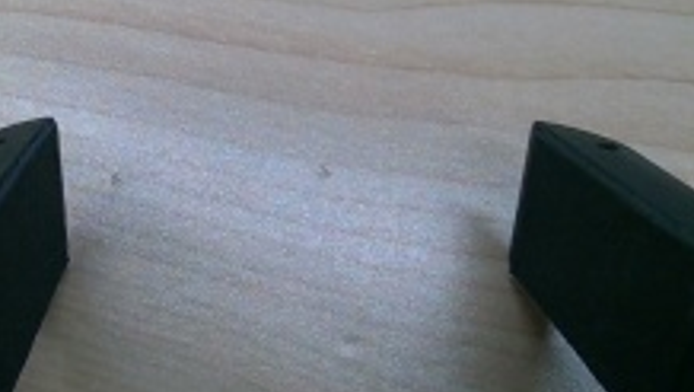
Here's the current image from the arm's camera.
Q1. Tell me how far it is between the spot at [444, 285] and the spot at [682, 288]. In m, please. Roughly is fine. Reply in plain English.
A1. They're about 0.04 m apart.

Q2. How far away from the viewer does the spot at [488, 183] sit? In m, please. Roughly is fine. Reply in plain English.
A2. The spot at [488, 183] sits about 0.12 m away.

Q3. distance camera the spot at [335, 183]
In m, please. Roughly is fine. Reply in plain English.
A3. 0.11 m, roughly.

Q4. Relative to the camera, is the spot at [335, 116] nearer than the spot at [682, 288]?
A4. No

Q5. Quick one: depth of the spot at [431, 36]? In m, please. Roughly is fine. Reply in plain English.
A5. It's about 0.13 m away.

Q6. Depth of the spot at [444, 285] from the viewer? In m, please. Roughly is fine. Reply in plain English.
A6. Somewhere near 0.11 m.

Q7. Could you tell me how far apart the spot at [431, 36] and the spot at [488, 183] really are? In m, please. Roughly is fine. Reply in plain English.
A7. Close to 0.03 m.

